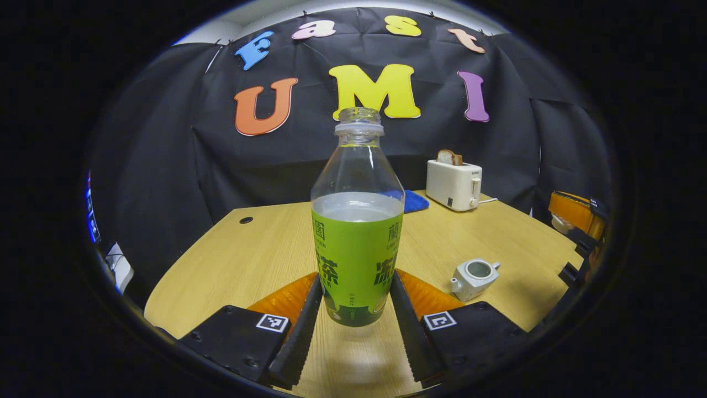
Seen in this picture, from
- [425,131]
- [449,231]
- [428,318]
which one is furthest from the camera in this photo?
[425,131]

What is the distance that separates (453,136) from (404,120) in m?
0.233

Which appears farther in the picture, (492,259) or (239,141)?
(239,141)

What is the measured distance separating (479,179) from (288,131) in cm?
66.5

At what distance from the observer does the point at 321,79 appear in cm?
51.4

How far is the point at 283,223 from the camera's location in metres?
0.479

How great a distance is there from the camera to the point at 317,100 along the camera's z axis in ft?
1.779

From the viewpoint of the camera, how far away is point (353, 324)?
115 mm

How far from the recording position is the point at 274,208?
2.009 feet

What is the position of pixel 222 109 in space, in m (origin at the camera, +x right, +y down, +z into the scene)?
(-0.565, -0.464, 0.501)

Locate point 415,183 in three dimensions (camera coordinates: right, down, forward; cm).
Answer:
(24.9, -9.1, 66.9)

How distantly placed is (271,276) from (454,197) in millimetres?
516

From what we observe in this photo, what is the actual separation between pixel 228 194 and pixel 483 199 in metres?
1.085

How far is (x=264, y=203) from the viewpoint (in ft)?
2.171

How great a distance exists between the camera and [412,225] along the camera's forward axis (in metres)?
0.423

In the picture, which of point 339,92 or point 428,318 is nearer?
point 428,318

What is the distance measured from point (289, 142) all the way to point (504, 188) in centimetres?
102.1

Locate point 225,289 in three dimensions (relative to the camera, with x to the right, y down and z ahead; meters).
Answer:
(-0.221, 0.170, 0.209)

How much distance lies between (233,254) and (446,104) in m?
0.905

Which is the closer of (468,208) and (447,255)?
(447,255)

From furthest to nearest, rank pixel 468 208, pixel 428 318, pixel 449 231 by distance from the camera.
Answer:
pixel 468 208
pixel 449 231
pixel 428 318

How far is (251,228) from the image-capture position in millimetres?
449

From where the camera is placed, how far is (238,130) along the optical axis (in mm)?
547
